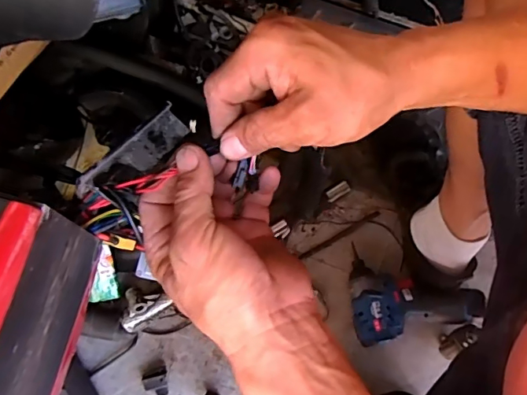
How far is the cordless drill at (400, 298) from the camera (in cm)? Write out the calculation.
Opposite edges: (350, 275), (483, 314)
Actual span ≈ 20.4 cm
Apparent span = √((483 - 350)² + (314 - 275)²) = 139 px
Focal length ≈ 480 px
Depth = focal length · actual span / apparent span = 480 · 20.4 / 139 = 70.4 cm
